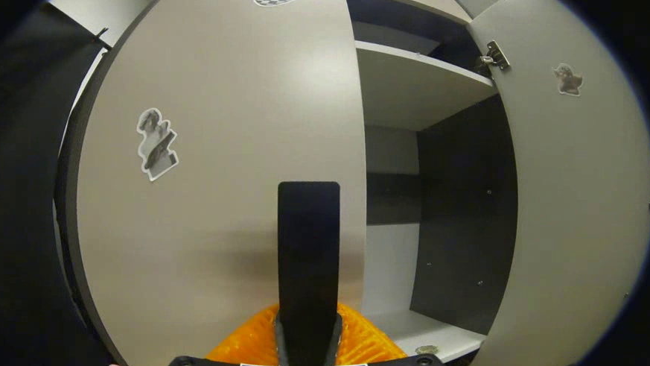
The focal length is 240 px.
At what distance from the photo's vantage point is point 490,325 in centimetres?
22.6

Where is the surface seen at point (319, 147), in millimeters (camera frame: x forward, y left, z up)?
(162, 4, 28)

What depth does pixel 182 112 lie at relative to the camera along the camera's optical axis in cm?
14.6

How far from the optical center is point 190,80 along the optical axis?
14.9 centimetres

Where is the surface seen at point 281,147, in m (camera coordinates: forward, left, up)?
(0.157, 0.029, 0.028)

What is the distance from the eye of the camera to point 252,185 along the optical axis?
0.151 m

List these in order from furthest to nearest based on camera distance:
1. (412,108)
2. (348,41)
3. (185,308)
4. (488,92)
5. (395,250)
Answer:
1. (395,250)
2. (412,108)
3. (488,92)
4. (348,41)
5. (185,308)

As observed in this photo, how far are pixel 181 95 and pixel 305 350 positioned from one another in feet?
0.692

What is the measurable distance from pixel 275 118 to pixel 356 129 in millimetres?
58

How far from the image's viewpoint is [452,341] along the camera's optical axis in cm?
23.5

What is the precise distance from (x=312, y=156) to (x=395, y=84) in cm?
21.4

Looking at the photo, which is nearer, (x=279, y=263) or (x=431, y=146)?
(x=279, y=263)

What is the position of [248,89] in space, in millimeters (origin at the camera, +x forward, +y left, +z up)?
(157, 55, 79)

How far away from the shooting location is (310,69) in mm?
168

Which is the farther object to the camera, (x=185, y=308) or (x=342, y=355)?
(x=185, y=308)

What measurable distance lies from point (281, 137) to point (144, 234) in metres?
0.127

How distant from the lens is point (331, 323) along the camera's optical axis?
10.0 cm

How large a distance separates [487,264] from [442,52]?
417 mm

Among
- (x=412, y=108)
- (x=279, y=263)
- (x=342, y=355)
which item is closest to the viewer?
(x=342, y=355)

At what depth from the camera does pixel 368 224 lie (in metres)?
0.459

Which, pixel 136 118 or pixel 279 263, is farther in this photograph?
pixel 136 118

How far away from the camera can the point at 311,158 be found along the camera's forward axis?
160mm

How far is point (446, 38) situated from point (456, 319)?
1.870 feet
